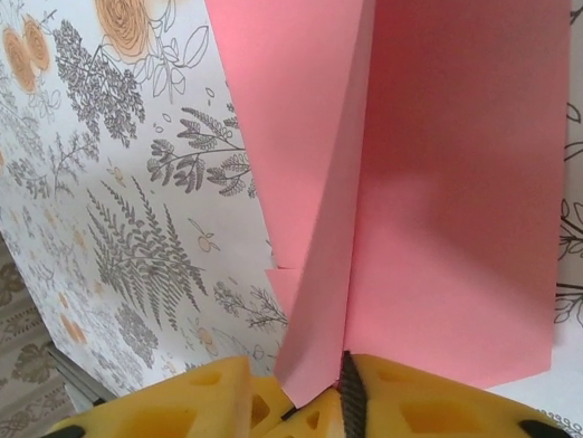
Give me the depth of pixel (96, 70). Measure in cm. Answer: 20.6
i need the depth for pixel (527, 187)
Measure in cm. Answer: 9.2
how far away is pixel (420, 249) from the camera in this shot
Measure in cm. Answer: 11.7
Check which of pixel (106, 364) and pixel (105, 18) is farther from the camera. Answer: pixel (106, 364)
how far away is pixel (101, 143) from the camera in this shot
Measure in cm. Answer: 23.5
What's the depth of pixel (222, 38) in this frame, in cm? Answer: 13.5
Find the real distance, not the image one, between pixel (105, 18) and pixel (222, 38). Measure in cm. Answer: 7.9
